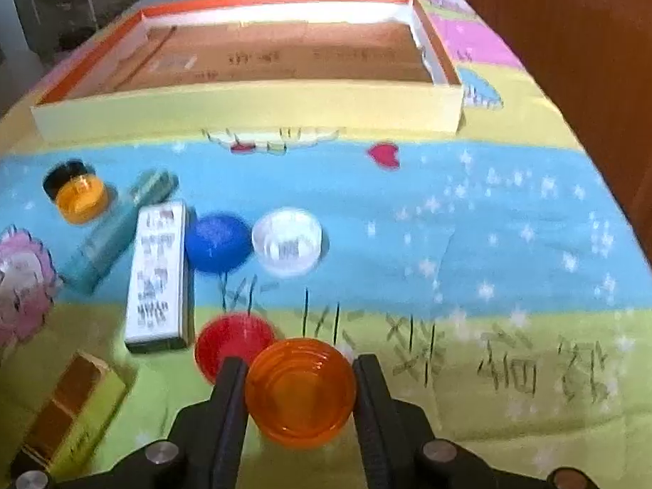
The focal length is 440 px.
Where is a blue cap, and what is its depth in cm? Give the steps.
Pixel: (218, 241)
Edge pixels: (185, 244), (252, 244)
Apparent size = 252 - 185 = 67 px
Actual size ≈ 3.0 cm
Depth = focal length * actual size / apparent size = 440 * 3.0 / 67 = 19.7 cm
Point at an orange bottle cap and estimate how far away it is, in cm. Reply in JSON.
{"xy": [300, 391], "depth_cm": 11.4}
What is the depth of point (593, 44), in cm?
45.4
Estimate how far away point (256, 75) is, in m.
0.316
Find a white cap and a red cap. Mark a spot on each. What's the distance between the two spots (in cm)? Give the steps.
White cap: at (287, 241), depth ≈ 19.2 cm
Red cap: at (229, 339), depth ≈ 16.2 cm
Gap in the image plane ≈ 4.4 cm
Depth gap = 19.2 - 16.2 = 3.0 cm
Distance = sqrt(gap in the image plane^2 + depth gap^2) = sqrt(4.4^2 + 3.0^2) = 5.3 cm
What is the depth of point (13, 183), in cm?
25.7
